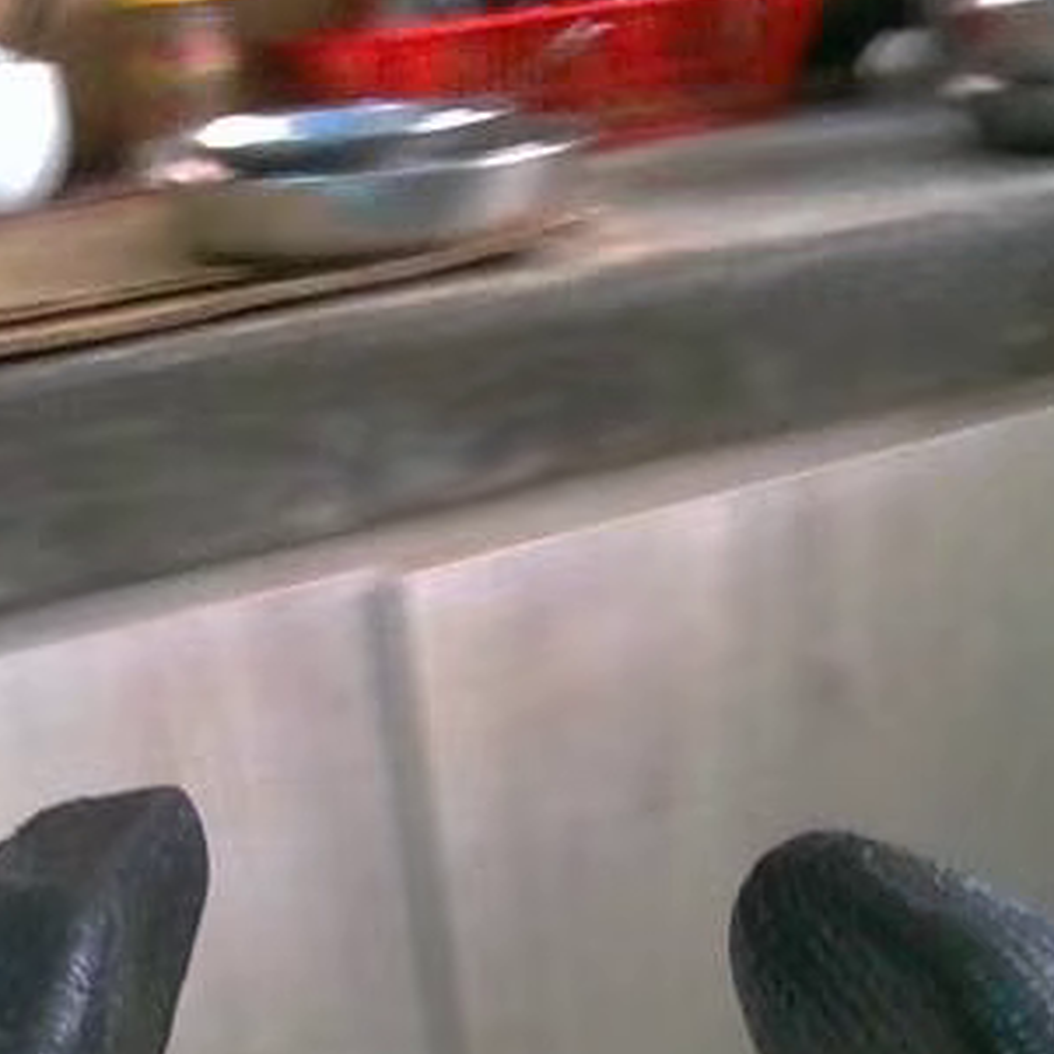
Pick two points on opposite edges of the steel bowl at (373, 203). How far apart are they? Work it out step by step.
Physical size ≈ 14.6 cm
Edges: (188, 240), (576, 163)
Size in pixels = sqrt((576 - 188)^2 + (240 - 163)^2) = 396 px
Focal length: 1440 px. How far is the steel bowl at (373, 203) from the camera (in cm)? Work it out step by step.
Depth = focal length * physical size / size in pixels = 1440 * 14.6 / 396 = 53.1 cm
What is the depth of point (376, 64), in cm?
78.7
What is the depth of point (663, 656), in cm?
57.2
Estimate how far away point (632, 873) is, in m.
0.61
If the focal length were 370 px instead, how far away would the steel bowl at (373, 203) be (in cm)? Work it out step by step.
Depth = focal length * physical size / size in pixels = 370 * 14.6 / 396 = 13.6 cm
